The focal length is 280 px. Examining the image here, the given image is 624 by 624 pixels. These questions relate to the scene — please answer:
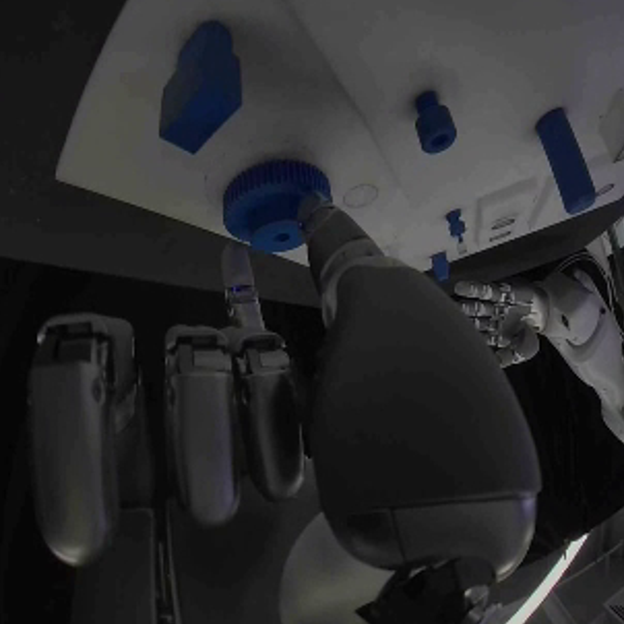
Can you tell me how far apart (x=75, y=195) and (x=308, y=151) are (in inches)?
4.68

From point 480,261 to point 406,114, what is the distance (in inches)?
14.74

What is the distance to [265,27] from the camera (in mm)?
63

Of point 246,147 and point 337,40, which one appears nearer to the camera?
point 337,40

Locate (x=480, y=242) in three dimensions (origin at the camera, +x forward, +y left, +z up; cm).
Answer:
(26.8, -18.3, 5.9)

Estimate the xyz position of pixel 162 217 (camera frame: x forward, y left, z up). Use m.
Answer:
(0.145, 0.088, 0.044)

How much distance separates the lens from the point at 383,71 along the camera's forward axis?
2.95 inches

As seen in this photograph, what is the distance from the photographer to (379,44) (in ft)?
0.214

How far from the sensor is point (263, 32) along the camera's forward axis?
64mm

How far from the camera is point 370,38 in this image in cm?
6.3

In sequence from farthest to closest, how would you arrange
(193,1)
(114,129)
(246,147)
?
1. (246,147)
2. (114,129)
3. (193,1)

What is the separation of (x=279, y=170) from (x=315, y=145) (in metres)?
0.018

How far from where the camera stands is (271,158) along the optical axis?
11.8cm

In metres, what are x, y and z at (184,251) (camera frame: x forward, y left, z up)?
(0.190, 0.093, 0.035)

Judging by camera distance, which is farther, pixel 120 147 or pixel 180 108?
pixel 120 147

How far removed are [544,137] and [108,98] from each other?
17.7 centimetres

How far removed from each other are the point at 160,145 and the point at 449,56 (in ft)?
0.361

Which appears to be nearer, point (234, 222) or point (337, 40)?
point (337, 40)

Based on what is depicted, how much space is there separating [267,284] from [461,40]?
256 mm

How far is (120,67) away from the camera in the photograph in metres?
0.060

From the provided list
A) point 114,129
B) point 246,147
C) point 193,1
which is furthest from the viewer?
point 246,147

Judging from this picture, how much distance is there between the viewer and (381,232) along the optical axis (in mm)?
221

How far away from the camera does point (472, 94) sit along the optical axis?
8.6cm
